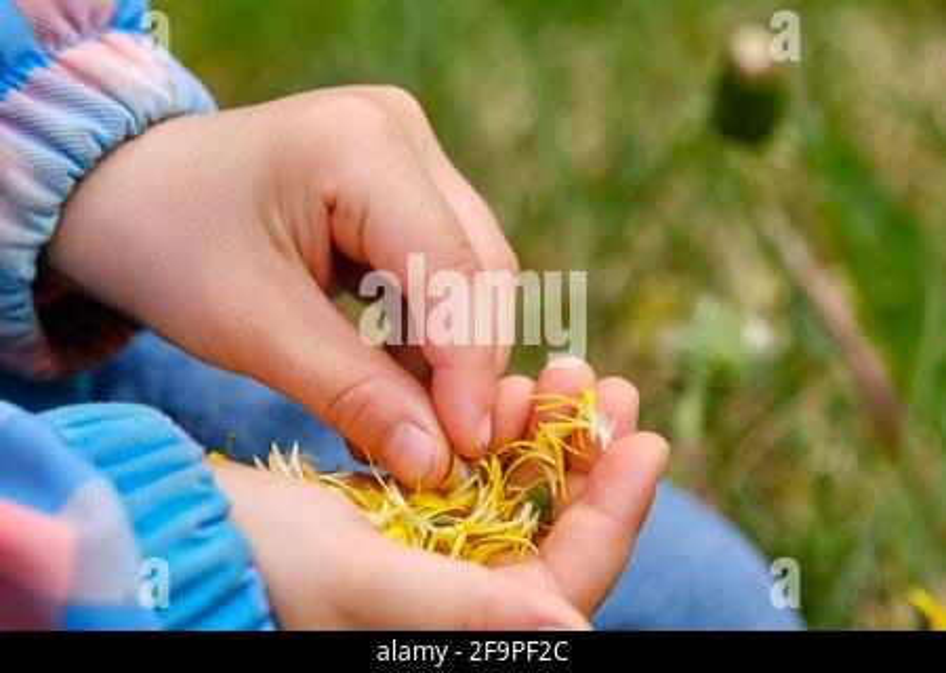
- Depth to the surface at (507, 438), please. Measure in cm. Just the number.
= 52.4
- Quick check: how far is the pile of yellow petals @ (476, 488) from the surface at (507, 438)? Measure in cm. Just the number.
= 1.4
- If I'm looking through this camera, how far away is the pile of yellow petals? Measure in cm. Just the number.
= 51.8
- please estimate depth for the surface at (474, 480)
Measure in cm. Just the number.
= 51.9
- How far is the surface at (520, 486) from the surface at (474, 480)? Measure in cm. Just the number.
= 1.0
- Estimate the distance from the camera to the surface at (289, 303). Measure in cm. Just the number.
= 53.5
